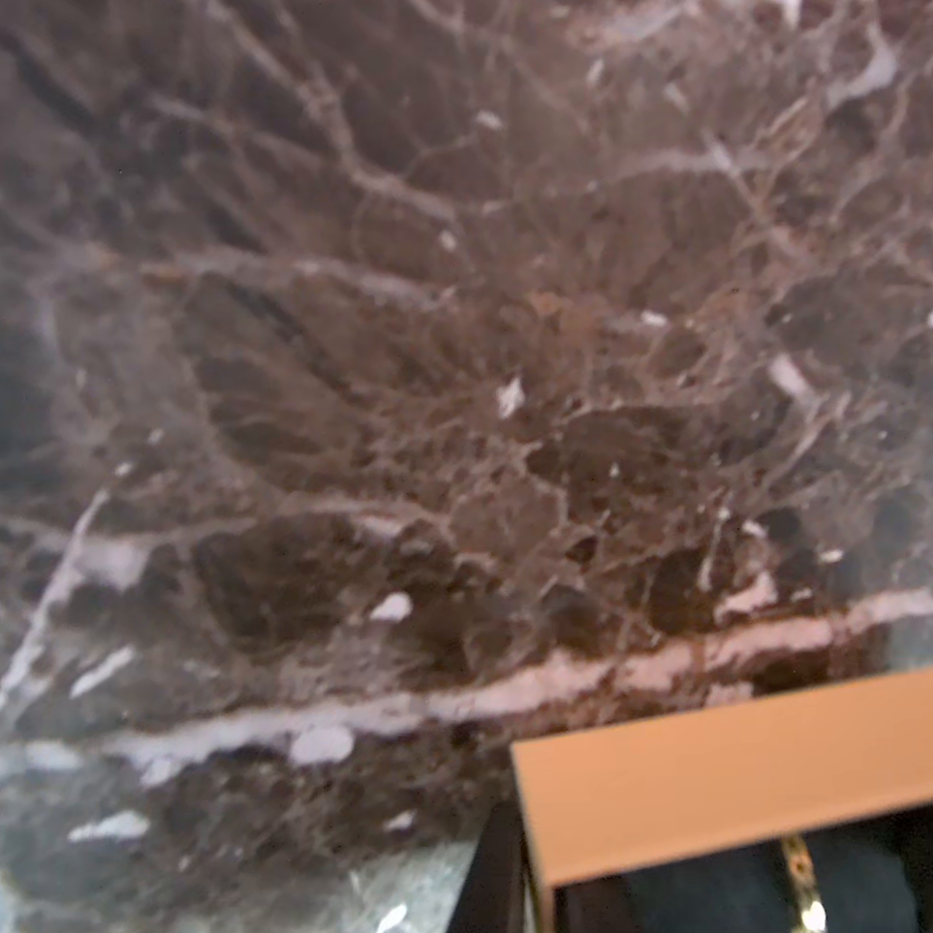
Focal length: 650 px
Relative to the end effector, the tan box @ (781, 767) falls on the right.
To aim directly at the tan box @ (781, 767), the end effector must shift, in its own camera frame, up.
